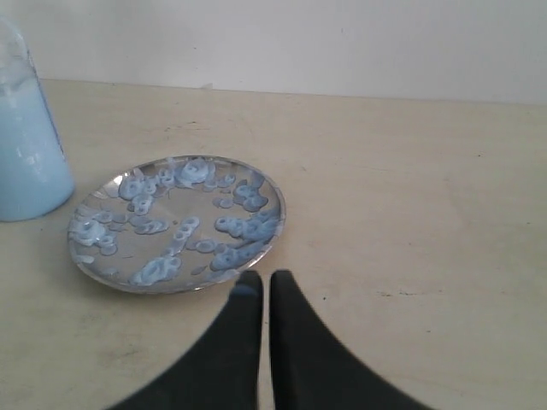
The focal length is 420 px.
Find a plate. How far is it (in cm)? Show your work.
Position in the image: (179, 224)
Edges: (68, 237), (284, 211)
Size in the image = √((284 - 68)² + (237 - 211)²) = 218 px
True size ≈ 19.0 cm
Depth = focal length × true size / size in the image = 420 × 19.0 / 218 = 36.6 cm
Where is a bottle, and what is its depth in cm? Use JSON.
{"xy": [37, 183], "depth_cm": 39.8}
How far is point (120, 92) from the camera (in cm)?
68.2
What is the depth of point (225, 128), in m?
0.574
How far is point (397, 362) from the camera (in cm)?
28.0
